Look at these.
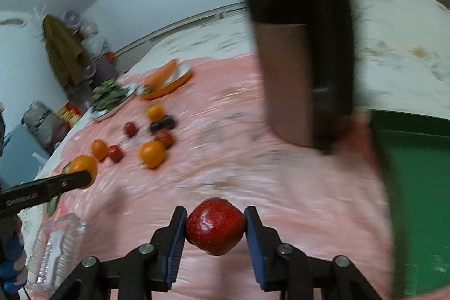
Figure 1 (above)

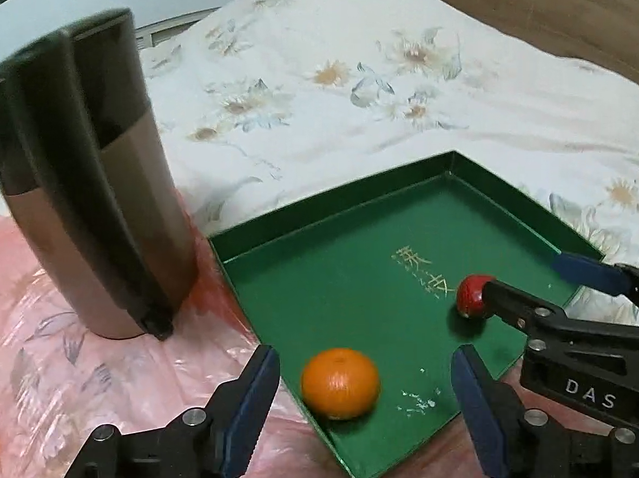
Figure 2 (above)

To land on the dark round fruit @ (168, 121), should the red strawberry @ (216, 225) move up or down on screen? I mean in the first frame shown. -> up
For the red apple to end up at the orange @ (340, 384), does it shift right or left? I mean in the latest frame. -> left
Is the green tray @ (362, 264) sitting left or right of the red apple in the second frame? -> left
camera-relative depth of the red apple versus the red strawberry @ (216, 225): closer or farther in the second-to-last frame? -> farther
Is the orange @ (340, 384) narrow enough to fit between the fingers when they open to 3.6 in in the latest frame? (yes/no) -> yes
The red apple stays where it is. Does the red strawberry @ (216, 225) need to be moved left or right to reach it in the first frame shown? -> left
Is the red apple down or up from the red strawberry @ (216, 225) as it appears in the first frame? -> up
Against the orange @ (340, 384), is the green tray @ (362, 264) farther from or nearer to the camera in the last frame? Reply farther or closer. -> farther
